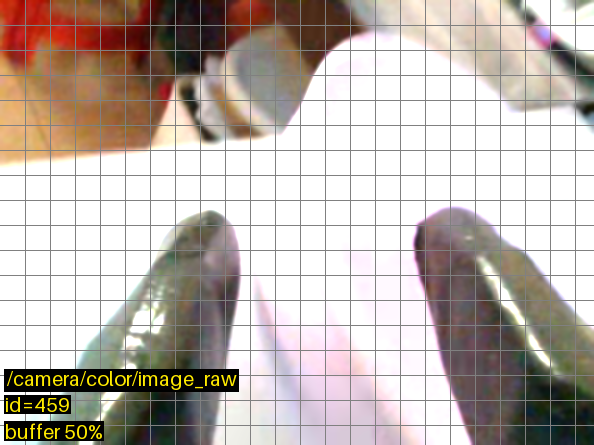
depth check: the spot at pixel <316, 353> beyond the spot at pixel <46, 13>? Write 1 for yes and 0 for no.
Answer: 0
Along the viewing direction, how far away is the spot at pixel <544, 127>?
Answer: 44.1cm, roughly.
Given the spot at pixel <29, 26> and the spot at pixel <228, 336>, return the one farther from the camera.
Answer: Looks like the spot at pixel <29, 26>.
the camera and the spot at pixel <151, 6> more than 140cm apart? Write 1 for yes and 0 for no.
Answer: 0
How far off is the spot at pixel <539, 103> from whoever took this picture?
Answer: I'd say 45.5cm.
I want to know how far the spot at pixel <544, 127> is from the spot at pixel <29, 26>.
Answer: approx 94.1cm
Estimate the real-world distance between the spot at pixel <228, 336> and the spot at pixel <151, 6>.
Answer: roughly 106.1cm
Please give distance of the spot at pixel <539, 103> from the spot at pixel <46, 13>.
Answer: The distance is about 88.9cm.
